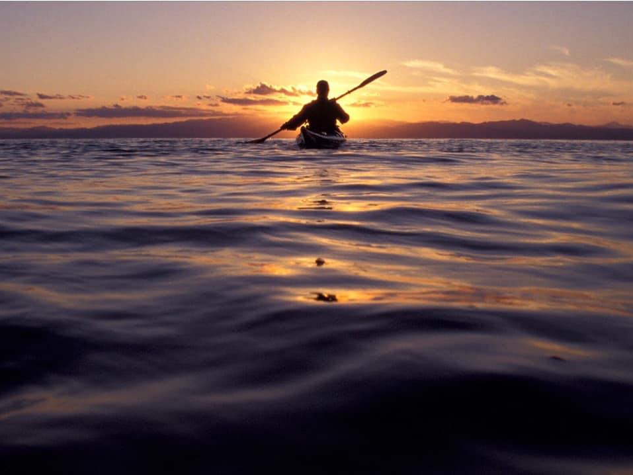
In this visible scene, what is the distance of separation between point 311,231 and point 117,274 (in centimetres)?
184

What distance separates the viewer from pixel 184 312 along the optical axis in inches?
102

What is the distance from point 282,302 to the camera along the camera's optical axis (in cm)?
275

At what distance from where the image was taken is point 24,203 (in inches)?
257

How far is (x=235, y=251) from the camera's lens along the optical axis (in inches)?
156

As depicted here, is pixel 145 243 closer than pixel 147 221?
Yes

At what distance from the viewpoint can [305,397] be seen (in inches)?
67.3

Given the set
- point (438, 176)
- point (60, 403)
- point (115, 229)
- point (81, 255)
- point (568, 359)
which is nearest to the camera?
point (60, 403)

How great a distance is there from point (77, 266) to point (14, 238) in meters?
1.28

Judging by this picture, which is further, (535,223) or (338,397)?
(535,223)

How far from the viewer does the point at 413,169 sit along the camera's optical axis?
39.6 ft

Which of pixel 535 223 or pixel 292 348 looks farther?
pixel 535 223

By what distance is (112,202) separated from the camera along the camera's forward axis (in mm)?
6548

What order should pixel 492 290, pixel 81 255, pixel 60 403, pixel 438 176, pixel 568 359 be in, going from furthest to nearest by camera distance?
pixel 438 176 → pixel 81 255 → pixel 492 290 → pixel 568 359 → pixel 60 403

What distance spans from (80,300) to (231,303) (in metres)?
0.74

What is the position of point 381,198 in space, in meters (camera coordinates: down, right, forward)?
(-0.47, 0.80, 6.89)

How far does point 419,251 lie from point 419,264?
1.44 feet

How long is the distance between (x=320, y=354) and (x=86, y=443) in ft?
2.87

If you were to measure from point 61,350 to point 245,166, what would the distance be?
10.4 meters

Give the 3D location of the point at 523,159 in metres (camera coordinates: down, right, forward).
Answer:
(-2.29, 6.11, 16.65)

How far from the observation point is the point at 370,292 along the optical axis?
9.57ft

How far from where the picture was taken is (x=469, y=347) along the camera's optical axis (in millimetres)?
2119

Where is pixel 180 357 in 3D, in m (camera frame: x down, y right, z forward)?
(0.44, -0.49, 2.05)
